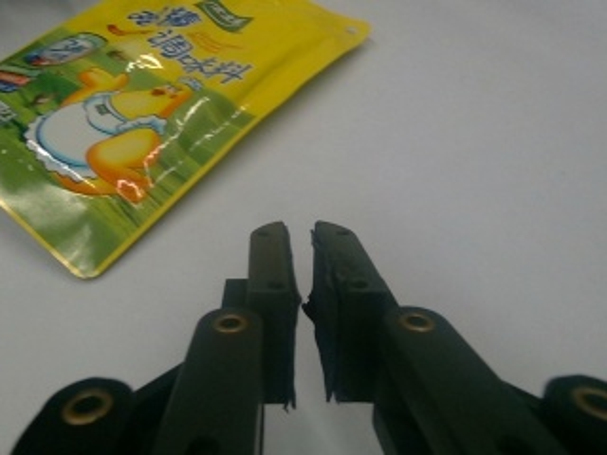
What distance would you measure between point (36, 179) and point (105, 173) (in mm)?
26

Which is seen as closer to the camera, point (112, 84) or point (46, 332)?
point (46, 332)

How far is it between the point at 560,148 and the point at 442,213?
0.227 ft

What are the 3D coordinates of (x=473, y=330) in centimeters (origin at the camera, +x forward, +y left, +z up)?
(14.0, -5.5, -3.4)

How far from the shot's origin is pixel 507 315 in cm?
14.4

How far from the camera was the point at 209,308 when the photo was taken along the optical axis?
0.141m

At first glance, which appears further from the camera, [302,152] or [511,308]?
[302,152]

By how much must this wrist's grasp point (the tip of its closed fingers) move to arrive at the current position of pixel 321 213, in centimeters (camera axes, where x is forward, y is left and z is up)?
(5.4, -0.9, 1.2)

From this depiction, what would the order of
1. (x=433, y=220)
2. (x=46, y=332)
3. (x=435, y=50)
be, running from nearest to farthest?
(x=46, y=332) < (x=433, y=220) < (x=435, y=50)

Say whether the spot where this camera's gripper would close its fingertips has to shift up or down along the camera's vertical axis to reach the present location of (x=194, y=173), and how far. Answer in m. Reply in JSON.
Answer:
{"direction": "up", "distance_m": 0.029}

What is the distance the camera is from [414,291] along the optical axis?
0.484ft

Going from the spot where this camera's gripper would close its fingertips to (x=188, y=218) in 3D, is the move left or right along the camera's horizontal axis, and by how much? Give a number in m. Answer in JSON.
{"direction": "left", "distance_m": 0.044}

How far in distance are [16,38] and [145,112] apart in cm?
14.3

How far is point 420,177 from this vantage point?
0.179 metres

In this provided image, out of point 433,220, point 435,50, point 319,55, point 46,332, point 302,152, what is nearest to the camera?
point 46,332

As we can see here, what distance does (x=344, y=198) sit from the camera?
0.563 feet

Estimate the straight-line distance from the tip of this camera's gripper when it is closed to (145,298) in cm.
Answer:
6.4

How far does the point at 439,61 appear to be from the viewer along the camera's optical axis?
0.230 meters

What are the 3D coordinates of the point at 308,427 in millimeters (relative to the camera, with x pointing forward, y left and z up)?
(120, -1, -58)

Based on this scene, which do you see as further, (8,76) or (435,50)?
(435,50)

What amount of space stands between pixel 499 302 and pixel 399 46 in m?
0.158

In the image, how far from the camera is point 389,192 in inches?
6.86

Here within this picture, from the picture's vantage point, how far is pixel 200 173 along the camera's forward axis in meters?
0.168

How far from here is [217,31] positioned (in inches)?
8.80

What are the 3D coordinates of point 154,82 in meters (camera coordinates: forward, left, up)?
(0.189, 0.070, 0.069)

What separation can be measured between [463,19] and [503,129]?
99mm

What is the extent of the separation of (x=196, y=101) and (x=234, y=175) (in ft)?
0.124
